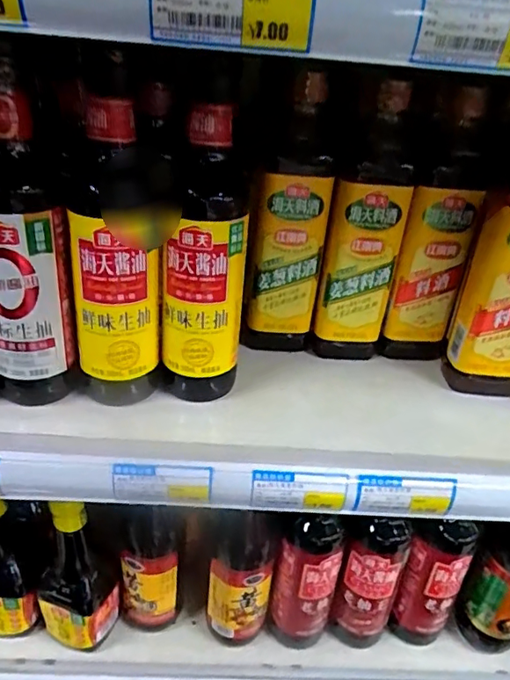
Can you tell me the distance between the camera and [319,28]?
226 mm

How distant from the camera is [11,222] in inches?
13.76

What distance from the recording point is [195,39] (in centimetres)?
22.6

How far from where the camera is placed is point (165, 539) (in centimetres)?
53.1

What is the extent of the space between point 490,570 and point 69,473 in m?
0.428

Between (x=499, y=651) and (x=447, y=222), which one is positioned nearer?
(x=447, y=222)

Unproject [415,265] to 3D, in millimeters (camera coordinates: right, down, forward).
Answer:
(140, -65, 467)

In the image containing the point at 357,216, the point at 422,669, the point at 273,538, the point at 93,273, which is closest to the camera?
the point at 93,273

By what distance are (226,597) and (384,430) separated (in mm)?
230

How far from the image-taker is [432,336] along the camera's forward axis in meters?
0.508

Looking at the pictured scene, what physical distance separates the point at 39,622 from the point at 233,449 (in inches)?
14.20

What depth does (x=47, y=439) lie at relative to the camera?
377 mm

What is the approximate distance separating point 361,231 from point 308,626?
401 millimetres

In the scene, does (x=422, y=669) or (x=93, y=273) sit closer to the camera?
(x=93, y=273)

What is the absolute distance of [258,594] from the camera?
1.726 ft

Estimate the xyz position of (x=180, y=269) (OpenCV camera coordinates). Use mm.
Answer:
(-53, -51, 384)

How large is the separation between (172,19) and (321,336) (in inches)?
12.88

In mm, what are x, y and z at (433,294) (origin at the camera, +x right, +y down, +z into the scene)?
(163, -41, 485)

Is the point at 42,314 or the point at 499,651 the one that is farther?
the point at 499,651

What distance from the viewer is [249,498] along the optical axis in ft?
1.286

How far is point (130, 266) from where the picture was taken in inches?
14.63

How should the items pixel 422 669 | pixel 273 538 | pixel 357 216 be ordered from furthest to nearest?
1. pixel 422 669
2. pixel 273 538
3. pixel 357 216

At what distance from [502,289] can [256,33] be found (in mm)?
292
